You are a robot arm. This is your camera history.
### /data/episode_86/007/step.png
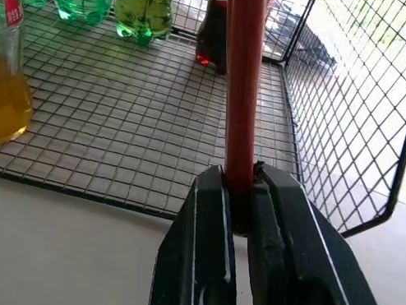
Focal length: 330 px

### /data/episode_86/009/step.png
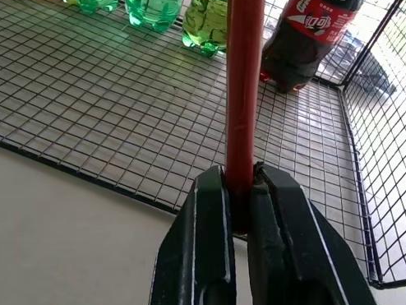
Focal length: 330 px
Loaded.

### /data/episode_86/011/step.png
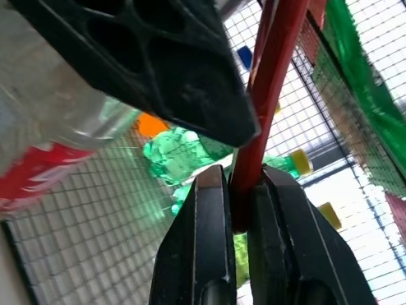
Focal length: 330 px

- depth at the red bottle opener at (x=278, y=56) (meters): 0.08
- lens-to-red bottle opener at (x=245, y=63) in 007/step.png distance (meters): 0.07
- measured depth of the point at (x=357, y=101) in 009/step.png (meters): 0.37
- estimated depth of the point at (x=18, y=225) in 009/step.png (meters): 0.17
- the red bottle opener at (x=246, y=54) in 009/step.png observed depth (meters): 0.07
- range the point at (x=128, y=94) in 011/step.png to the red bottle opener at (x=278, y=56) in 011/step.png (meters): 0.04
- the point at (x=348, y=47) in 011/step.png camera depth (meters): 0.19
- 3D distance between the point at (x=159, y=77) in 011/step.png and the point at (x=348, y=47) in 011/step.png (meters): 0.17
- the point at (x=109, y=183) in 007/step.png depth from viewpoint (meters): 0.21
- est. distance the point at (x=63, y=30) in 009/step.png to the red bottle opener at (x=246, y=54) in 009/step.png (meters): 0.29
